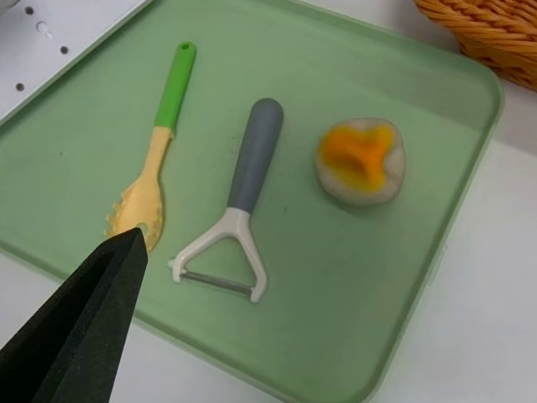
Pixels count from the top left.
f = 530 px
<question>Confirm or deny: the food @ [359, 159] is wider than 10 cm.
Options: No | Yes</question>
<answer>No</answer>
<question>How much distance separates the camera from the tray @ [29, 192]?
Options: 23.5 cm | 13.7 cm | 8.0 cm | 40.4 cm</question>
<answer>40.4 cm</answer>
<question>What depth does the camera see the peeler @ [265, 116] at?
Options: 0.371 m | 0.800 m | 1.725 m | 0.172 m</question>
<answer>0.371 m</answer>
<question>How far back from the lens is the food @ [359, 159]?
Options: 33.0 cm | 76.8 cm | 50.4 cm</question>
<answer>33.0 cm</answer>
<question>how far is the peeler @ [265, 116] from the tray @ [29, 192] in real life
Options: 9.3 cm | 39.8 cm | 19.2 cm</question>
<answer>19.2 cm</answer>
